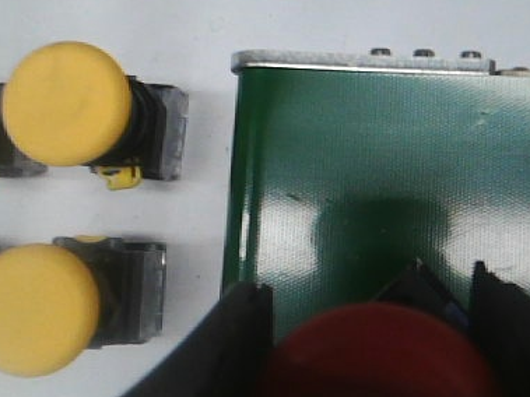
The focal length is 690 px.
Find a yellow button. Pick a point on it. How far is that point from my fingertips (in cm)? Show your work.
Where the fingertips would meet: at (366, 370), depth ≈ 11.6 cm
Yellow button: at (34, 299), depth ≈ 20.1 cm
Ahead = object depth - fingertip depth = 20.1 - 11.6 = 8.5 cm
Right of the fingertips ≈ -9.6 cm
Down from the fingertips ≈ 0.3 cm
Straight-line distance = √(ahead² + right² + down²) = √(8.5² + (-9.6)² + 0.3²) = 12.8 cm
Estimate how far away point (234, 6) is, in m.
0.282
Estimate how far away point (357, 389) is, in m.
0.097
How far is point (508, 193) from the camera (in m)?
0.201
